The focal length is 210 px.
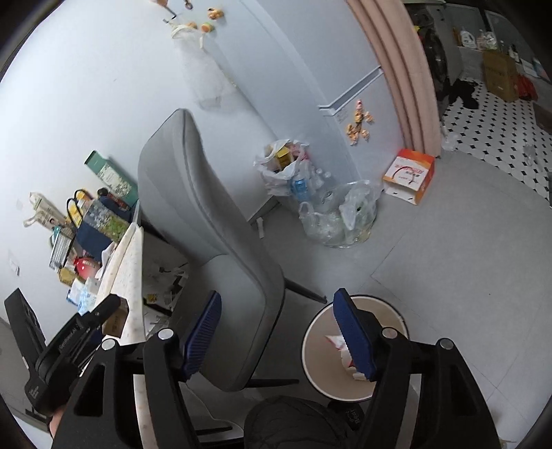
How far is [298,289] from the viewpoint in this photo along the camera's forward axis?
72.0 cm

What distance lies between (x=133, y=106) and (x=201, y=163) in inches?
31.21

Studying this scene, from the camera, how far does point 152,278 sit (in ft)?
3.717

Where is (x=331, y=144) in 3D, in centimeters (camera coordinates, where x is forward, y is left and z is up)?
(79.6, -22.8, 37.9)

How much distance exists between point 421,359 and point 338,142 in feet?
2.703

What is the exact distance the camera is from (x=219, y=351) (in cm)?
51.6

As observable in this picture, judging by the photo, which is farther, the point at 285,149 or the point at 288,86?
the point at 285,149

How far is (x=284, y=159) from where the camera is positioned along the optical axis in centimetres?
103.4

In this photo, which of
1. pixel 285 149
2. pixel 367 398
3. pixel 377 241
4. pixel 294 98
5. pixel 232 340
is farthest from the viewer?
pixel 285 149

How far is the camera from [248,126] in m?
1.032

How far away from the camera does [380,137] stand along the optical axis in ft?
2.596

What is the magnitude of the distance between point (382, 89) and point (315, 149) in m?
0.444

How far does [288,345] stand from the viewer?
85.9 centimetres

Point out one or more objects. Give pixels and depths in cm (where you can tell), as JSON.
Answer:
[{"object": "fridge", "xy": [311, 69], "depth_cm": 50.6}, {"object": "bin", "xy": [322, 364], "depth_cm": 45.4}, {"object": "grey chair", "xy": [210, 242]}, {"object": "table", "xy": [128, 273], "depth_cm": 41.4}]

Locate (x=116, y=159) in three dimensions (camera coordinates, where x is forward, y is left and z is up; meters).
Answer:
(0.758, 0.773, 0.375)

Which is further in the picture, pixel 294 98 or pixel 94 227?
pixel 294 98

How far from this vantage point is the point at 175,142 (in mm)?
340

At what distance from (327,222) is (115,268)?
2.653 ft
